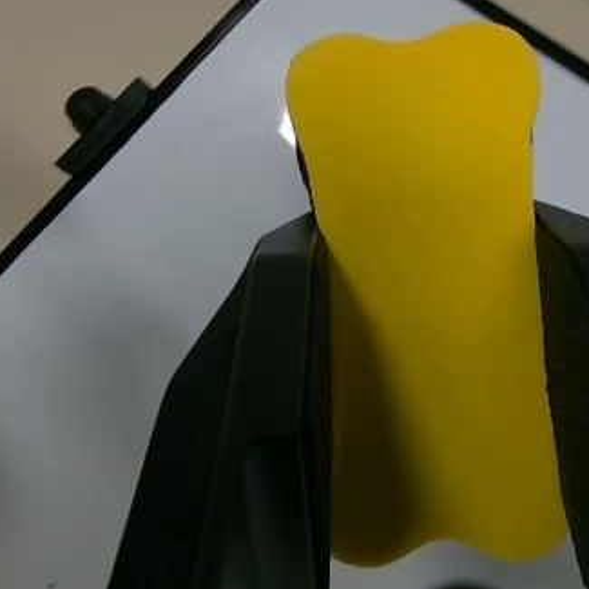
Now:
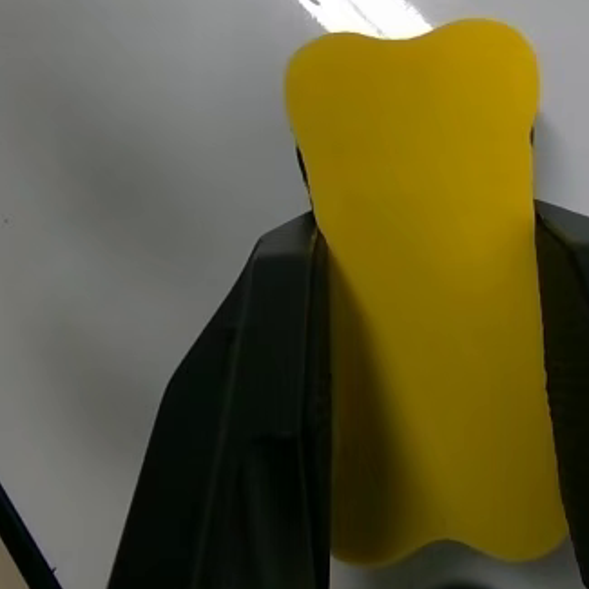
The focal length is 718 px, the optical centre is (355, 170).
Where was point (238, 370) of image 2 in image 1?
on the gripper
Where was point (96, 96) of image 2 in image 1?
hidden
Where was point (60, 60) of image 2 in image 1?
[125, 456]
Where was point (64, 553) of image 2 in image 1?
out of view
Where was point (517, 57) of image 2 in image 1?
moved
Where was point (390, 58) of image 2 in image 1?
moved
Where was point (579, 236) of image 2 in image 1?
on the gripper
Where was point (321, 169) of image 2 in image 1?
moved
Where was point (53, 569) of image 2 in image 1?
out of view
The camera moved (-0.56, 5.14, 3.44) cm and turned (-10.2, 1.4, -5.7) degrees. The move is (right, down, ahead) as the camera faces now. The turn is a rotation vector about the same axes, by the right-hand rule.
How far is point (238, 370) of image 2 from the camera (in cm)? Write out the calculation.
Match in image 1: it moves with the camera, so can't triangulate
Depth by eye: about 6.7 cm
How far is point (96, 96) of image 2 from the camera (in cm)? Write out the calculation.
Match in image 1: hidden, so can't triangulate
Depth by eye: about 13.3 cm
